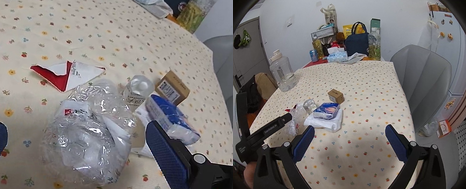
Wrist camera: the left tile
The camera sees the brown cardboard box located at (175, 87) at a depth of 243 millimeters.
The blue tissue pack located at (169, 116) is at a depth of 184 millimeters.
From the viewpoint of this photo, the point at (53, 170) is 132 millimeters away.
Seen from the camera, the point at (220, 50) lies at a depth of 630 millimeters.
